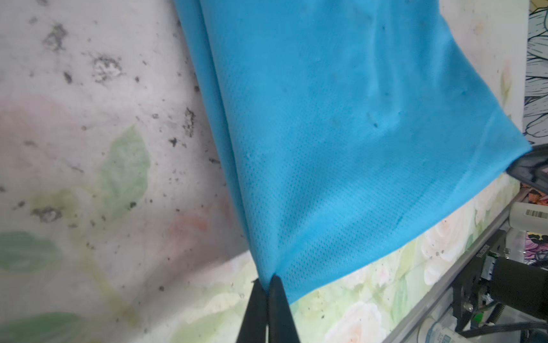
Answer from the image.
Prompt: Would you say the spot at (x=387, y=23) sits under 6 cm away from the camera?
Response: no

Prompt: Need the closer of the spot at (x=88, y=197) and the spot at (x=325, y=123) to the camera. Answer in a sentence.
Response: Depth-wise, of the spot at (x=88, y=197) and the spot at (x=325, y=123), the nearer is the spot at (x=88, y=197).

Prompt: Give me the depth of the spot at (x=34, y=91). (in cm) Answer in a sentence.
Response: In this image, the depth of the spot at (x=34, y=91) is roughly 7.3 cm.

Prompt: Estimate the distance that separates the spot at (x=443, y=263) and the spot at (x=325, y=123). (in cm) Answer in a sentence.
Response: The vector from the spot at (x=443, y=263) to the spot at (x=325, y=123) has a length of 28.9 cm.

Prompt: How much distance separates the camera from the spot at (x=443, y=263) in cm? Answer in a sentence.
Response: Measured from the camera, the spot at (x=443, y=263) is 28.2 cm away.

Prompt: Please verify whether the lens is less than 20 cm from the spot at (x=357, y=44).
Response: yes

